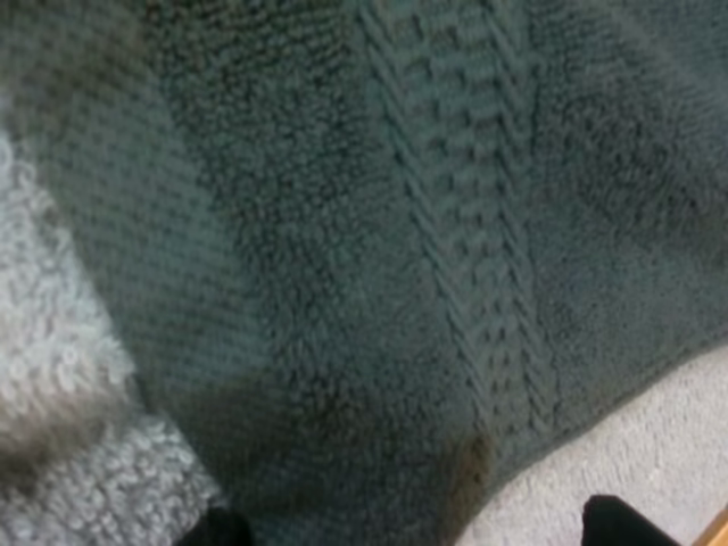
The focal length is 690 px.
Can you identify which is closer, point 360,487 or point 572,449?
point 360,487

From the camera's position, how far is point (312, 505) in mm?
106

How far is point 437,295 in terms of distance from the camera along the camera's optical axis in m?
0.11

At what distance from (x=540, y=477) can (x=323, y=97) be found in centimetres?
10.6

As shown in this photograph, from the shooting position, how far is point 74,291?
9.3 centimetres

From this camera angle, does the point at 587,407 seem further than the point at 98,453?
Yes

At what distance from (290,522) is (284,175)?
2.04 inches

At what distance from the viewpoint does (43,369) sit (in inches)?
3.63

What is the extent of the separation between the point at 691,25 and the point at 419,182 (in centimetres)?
8.1

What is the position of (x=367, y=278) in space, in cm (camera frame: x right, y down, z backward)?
(-0.2, -0.1, -10.9)

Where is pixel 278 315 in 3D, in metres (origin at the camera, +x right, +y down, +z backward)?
(-0.014, 0.004, -0.097)

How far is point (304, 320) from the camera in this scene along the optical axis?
0.10 meters

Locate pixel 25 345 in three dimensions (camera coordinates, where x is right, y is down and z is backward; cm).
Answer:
(-4.6, 0.8, -9.0)

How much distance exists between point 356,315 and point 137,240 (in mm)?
34

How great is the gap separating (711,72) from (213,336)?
0.410 feet

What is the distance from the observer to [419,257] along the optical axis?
0.11 meters

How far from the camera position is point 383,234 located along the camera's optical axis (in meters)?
0.11

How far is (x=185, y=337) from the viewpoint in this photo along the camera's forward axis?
0.09m

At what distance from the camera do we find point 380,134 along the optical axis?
0.344 feet

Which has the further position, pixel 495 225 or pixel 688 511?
pixel 688 511

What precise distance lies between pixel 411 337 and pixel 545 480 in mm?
73
